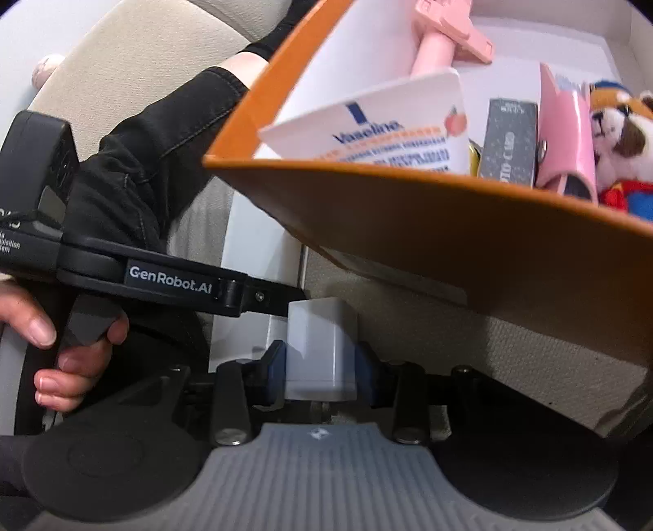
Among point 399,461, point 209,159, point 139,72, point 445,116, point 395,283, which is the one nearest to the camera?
point 399,461

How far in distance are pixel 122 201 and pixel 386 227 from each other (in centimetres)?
23.4

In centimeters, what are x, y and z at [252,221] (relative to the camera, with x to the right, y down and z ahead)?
(-5.5, -4.5, 24.1)

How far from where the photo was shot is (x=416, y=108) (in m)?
0.074

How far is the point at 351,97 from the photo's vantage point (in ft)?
0.247

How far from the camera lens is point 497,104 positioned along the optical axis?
0.115 m

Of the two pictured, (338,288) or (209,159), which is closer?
(209,159)

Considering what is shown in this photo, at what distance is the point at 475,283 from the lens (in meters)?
0.108

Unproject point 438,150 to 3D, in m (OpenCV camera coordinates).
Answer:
(0.036, -0.039, 0.085)

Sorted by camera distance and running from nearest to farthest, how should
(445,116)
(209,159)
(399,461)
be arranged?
(399,461) < (445,116) < (209,159)

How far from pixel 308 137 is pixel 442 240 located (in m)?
0.052

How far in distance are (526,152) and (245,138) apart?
117 mm

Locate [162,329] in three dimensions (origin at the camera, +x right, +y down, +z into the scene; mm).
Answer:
(-123, 40, 214)

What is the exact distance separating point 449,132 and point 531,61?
0.730 feet

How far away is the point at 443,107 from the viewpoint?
72 mm

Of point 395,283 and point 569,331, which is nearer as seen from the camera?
point 569,331

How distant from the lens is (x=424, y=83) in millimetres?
67

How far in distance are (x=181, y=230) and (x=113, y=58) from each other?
0.924ft

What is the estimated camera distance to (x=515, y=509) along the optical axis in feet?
0.107

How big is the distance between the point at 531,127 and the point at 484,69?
0.146 meters

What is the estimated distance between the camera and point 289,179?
0.083 metres

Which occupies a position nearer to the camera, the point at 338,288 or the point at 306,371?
the point at 306,371

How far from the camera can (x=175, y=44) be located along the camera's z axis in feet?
0.998
